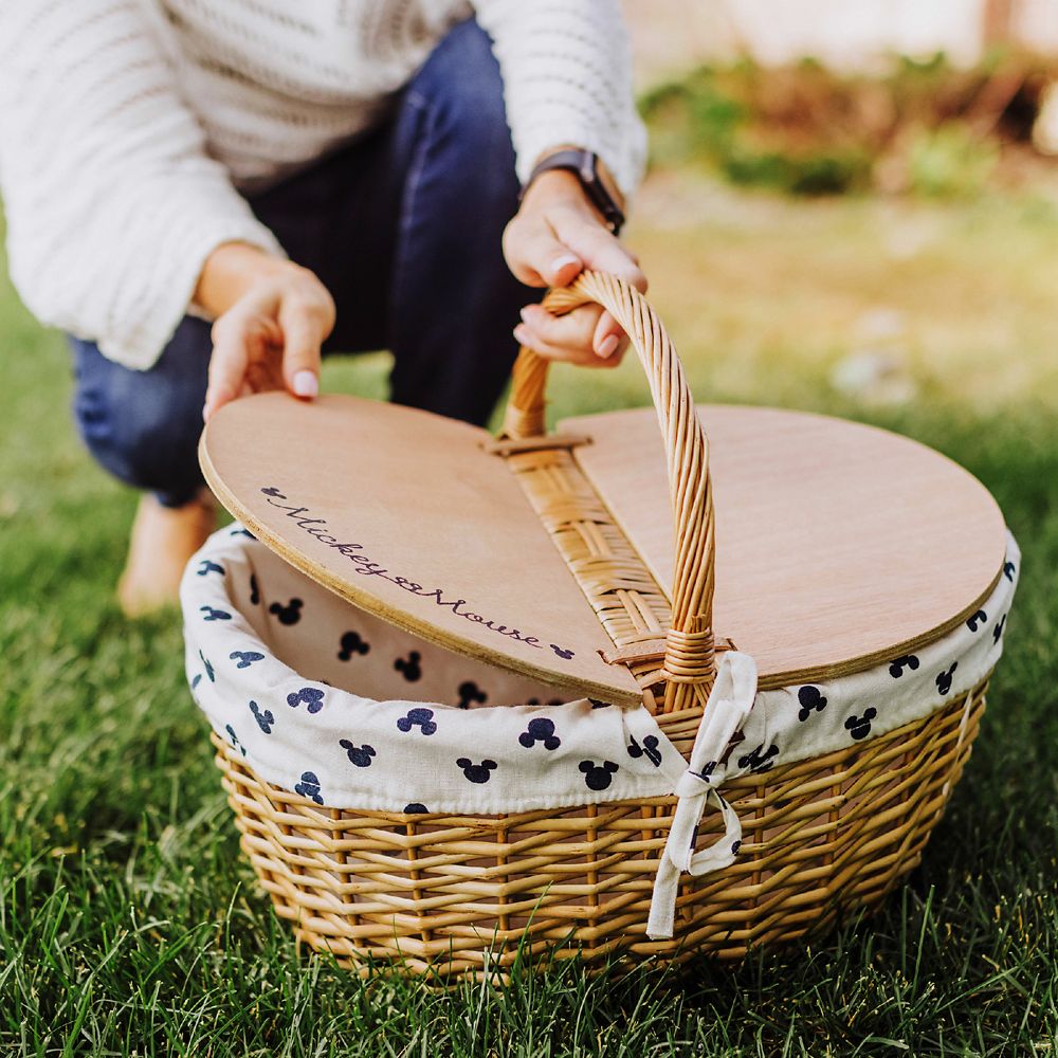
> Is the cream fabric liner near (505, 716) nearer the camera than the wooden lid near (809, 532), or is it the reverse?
cream fabric liner
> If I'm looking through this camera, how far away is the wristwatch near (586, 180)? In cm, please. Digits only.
118.7
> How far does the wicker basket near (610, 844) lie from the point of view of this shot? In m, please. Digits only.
0.946
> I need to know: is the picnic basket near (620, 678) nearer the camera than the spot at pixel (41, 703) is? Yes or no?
Yes
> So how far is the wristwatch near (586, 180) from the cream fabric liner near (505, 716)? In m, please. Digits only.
0.418
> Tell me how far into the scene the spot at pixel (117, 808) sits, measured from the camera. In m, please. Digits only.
1.179
